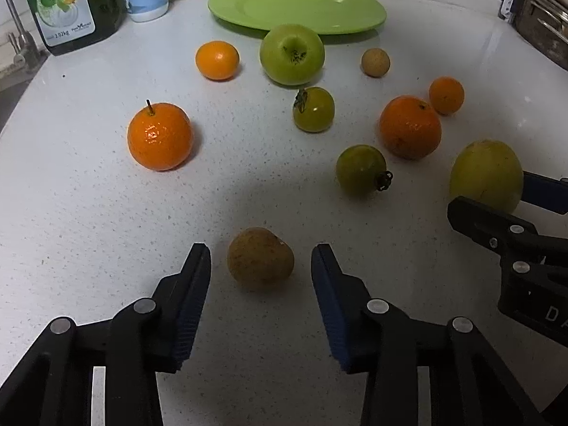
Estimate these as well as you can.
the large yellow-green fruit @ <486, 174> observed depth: 0.123 m.
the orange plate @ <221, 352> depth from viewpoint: Not in the image.
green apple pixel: <292, 54>
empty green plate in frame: 1.
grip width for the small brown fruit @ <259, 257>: 0.028 m.
